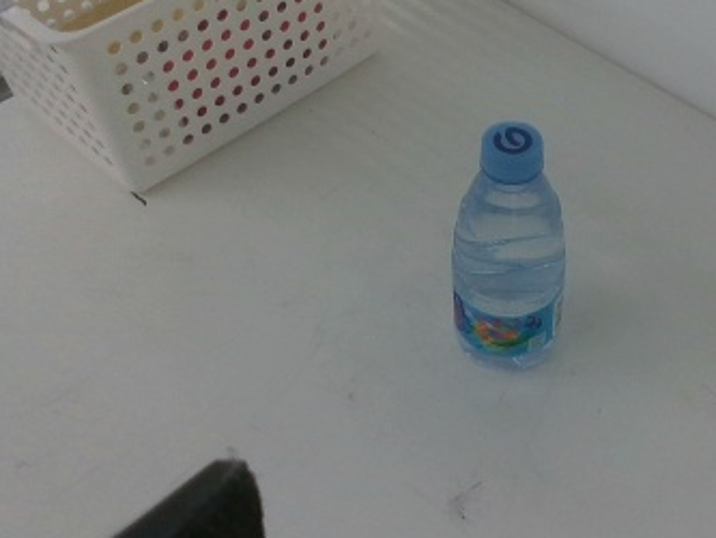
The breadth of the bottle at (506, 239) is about 5.8 centimeters.
